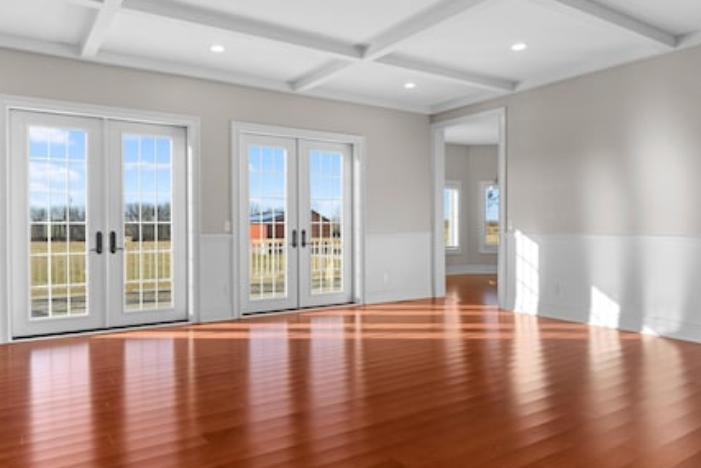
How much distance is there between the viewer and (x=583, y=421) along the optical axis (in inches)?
117

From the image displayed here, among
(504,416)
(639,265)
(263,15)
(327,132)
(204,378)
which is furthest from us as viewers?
(327,132)

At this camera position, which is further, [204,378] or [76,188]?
[76,188]

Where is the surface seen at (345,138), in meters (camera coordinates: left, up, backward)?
(0.08, 1.31, -7.13)

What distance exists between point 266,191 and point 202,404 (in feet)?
12.2

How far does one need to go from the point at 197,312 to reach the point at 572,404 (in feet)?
13.2

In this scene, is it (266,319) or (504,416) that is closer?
(504,416)

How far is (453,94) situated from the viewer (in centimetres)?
722

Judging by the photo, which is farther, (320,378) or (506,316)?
(506,316)

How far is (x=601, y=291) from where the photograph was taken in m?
5.97

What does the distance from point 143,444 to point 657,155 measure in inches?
210

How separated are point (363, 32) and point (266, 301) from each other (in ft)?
11.2

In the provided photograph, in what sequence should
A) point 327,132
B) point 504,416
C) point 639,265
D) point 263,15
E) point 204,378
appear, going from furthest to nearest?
point 327,132 > point 639,265 > point 263,15 > point 204,378 > point 504,416

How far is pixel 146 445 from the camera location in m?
2.55

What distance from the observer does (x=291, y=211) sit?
671 centimetres

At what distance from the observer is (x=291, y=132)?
21.7ft

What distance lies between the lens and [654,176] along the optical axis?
547 centimetres

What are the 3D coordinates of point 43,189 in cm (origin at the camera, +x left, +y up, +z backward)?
(307, 44, -501)

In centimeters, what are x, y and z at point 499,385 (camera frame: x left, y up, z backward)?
(-102, -104, -363)

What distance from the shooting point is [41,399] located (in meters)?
3.22

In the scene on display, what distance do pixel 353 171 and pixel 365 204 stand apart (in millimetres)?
489

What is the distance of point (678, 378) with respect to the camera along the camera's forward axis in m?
3.85

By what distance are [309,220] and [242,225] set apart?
40.6 inches
